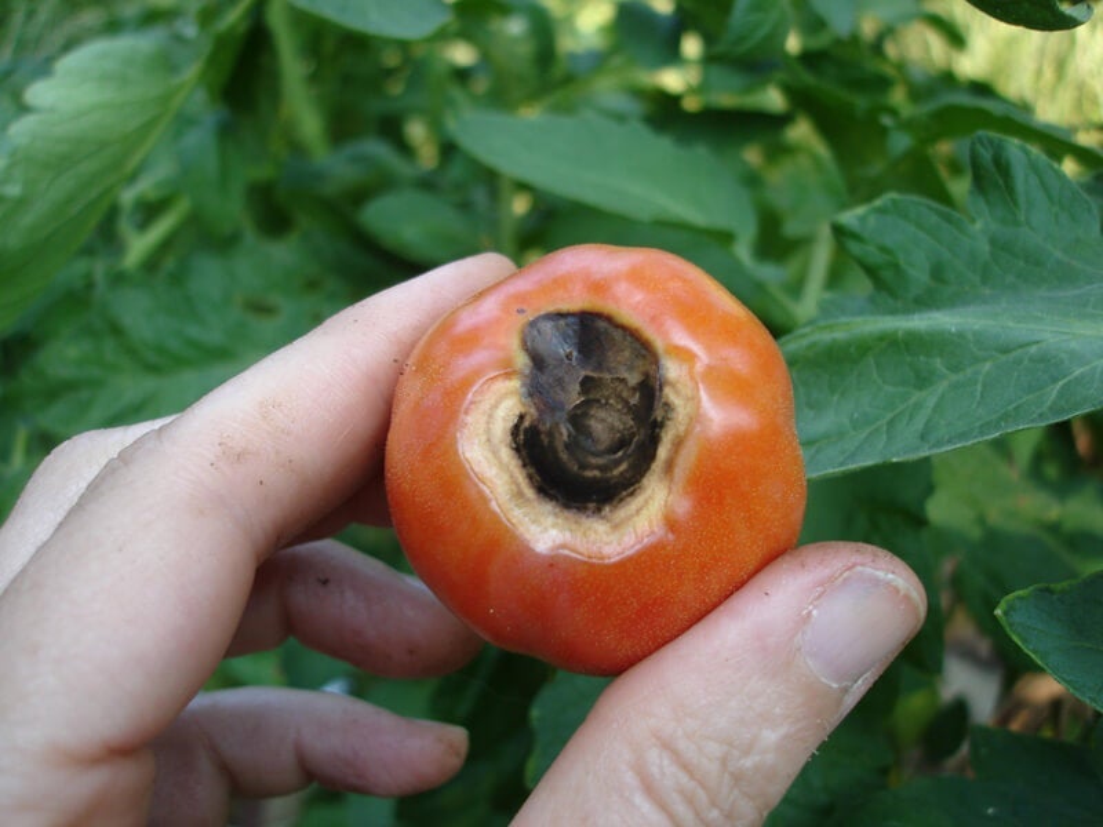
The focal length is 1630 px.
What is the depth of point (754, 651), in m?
0.198
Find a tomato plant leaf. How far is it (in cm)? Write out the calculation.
Pixel: (178, 341)
Opposite edges: (18, 404), (332, 277)
Size in pixels = sqrt((332 - 18)^2 + (404 - 277)^2) = 339 px
Real size ≈ 6.8 cm
Distance = focal length * real size / size in pixels = 1630 * 6.8 / 339 = 32.7 cm
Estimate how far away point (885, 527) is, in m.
0.254
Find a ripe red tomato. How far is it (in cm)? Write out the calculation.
Pixel: (593, 456)
Opposite edges: (444, 601), (746, 312)
Size in pixels = sqrt((746 - 444)^2 + (601 - 312)^2) = 418 px
Real size ≈ 5.0 cm
Distance = focal length * real size / size in pixels = 1630 * 5.0 / 418 = 19.5 cm
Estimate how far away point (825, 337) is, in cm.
22.0
